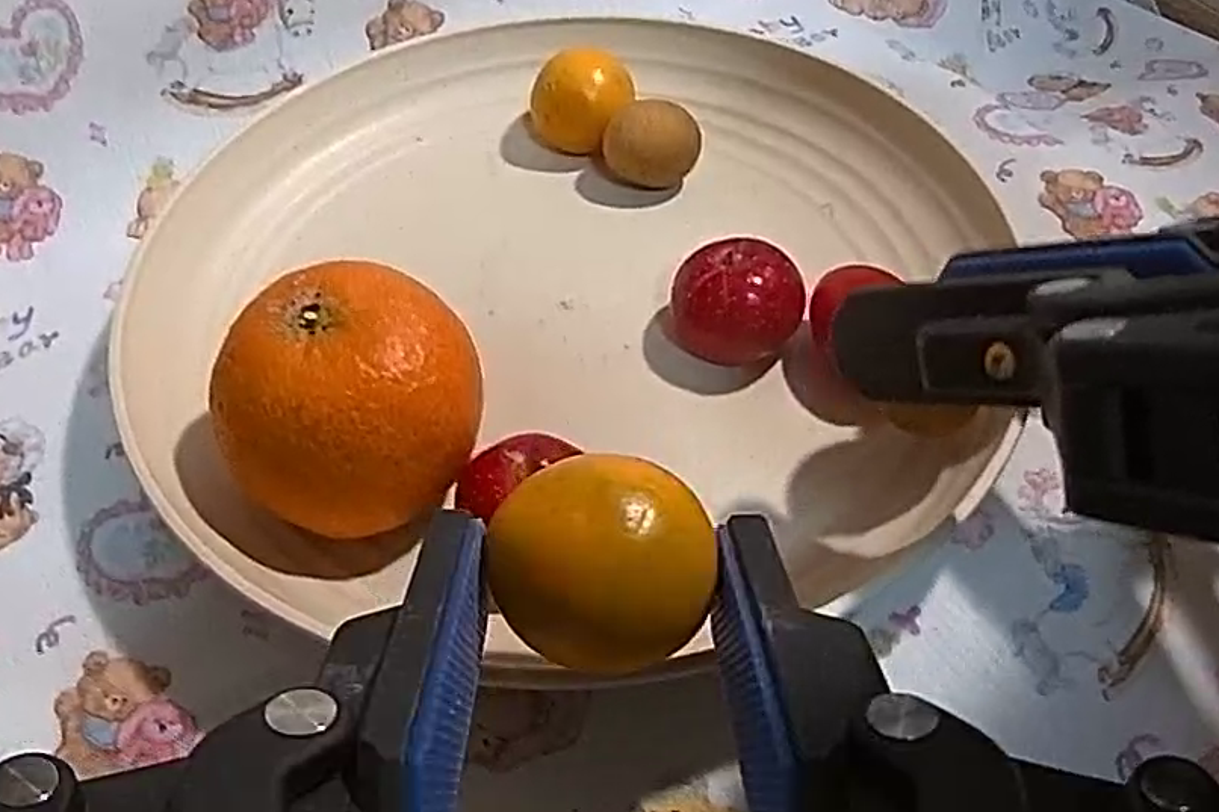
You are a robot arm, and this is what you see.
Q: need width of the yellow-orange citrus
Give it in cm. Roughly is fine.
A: 3 cm
